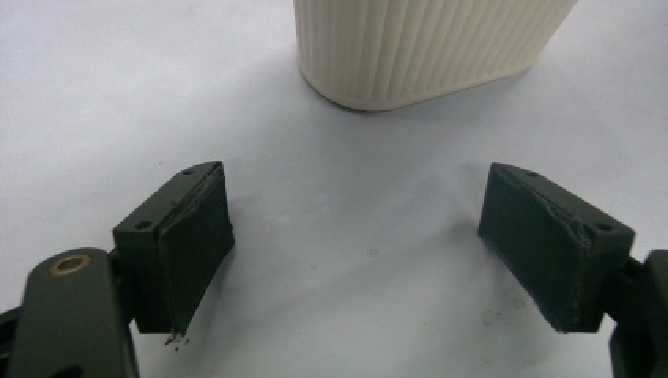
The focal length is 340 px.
How far is pixel x=189, y=186 from me, looking through this camera?
a) 15 cm
b) 8 cm
c) 27 cm

b)

Give me the range from the camera to pixel x=204, y=145.
a) 47 cm
b) 23 cm
c) 12 cm
d) 6 cm

c)

What's the spatial distance between pixel x=148, y=337 and pixel x=101, y=41?
a) 12 cm
b) 7 cm

a)

How far does the camera sit from pixel x=435, y=104?
a) 51 cm
b) 6 cm
c) 13 cm
d) 25 cm

c)

Estimate how far pixel x=492, y=230 lies from pixel x=435, y=104 in the physical scene.
a) 5 cm
b) 12 cm
c) 8 cm

a)

Can you tell me whether pixel x=101, y=41 or pixel x=148, y=337 is closer to the camera?
a) pixel x=101, y=41
b) pixel x=148, y=337

b)

